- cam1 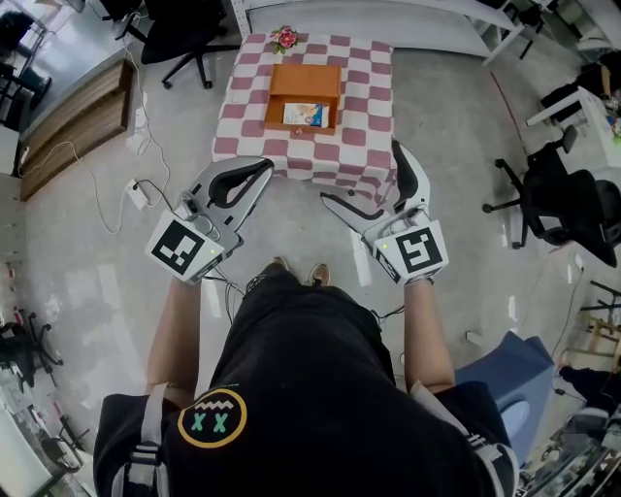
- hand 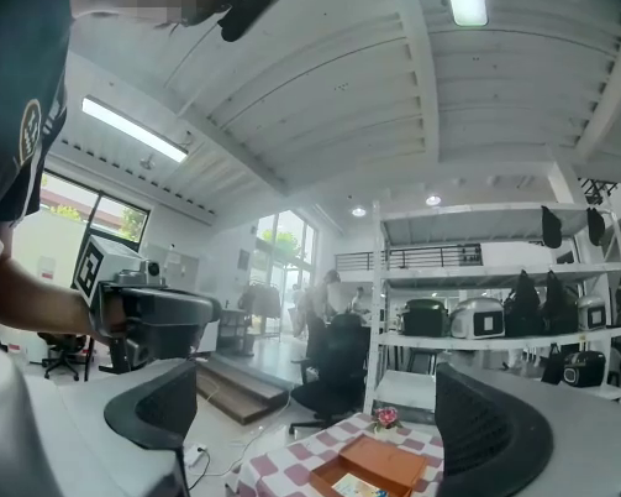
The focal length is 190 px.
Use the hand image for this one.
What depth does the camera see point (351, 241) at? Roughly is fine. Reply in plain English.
7.1 meters.
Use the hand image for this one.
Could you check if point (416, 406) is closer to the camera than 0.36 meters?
No.
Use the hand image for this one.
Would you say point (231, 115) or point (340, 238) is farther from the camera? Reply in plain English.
That would be point (340, 238).
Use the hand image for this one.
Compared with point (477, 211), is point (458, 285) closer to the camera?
No.
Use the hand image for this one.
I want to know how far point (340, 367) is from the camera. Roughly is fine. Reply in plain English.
1.4 meters or so.
